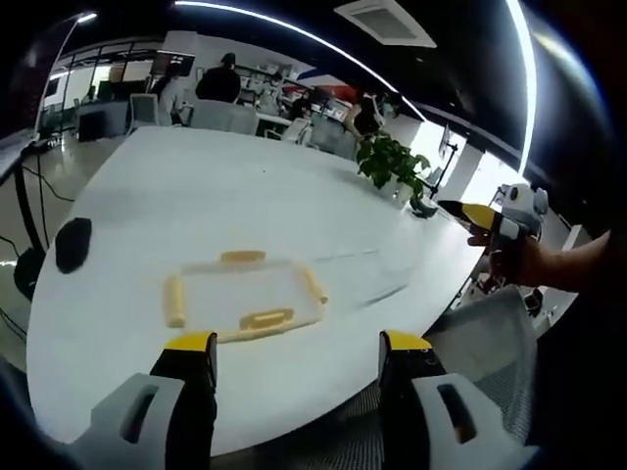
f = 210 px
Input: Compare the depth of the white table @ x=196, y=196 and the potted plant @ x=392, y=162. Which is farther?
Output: The potted plant
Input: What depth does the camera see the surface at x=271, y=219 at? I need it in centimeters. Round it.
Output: Approximately 41 cm
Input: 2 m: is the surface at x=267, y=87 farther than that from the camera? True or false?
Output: True
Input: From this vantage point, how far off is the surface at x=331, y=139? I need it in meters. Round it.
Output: Approximately 3.21 m
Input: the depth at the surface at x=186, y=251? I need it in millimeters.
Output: Approximately 259 mm
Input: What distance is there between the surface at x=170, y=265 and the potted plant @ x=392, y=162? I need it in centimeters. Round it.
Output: Approximately 88 cm
